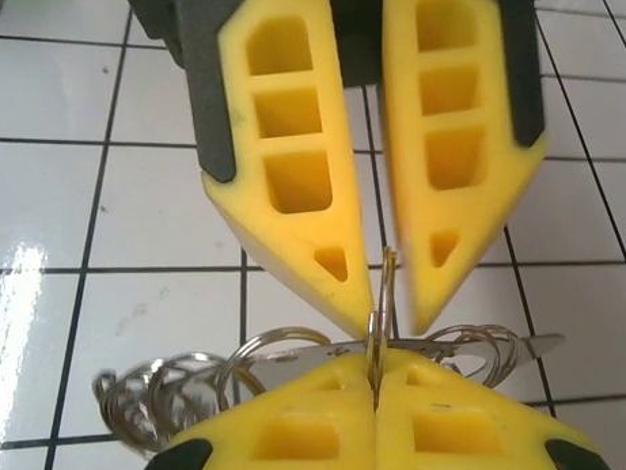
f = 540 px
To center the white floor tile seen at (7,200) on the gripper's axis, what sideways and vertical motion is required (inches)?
Left 9.4 inches, down 3.6 inches.

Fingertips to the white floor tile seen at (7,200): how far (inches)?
About 13.9 inches.

